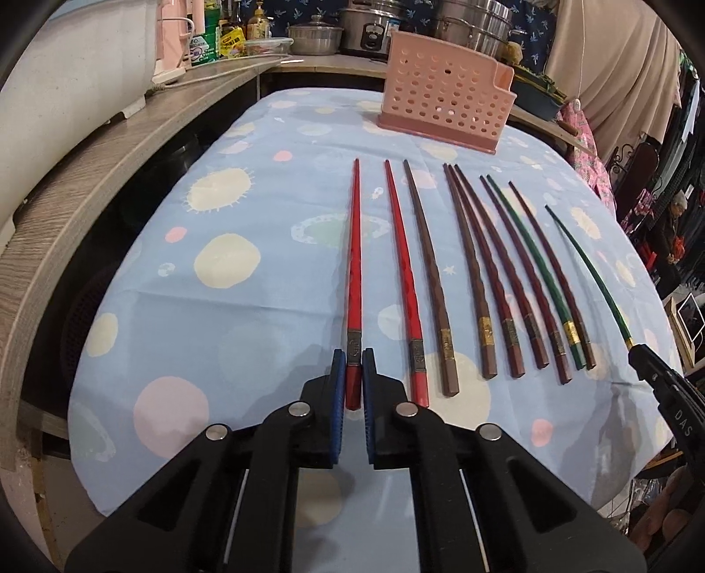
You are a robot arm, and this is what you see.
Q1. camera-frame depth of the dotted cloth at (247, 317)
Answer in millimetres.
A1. approximately 148 mm

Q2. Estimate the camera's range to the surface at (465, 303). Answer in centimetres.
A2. approximately 17.1 cm

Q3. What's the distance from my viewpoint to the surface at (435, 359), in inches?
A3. approximately 5.7 in

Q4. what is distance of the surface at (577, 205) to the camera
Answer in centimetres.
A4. approximately 29.8 cm

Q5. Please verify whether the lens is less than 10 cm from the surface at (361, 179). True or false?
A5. false

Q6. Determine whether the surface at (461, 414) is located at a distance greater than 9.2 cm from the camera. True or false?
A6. true

